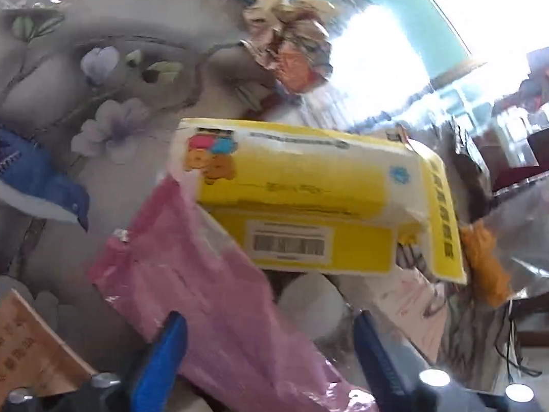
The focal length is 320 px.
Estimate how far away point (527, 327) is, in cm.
57.9
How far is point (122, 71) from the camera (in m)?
0.165
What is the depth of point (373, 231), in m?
0.148
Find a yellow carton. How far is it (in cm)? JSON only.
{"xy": [304, 197], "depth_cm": 13.2}
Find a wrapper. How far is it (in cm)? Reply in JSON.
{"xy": [174, 260], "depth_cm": 12.4}
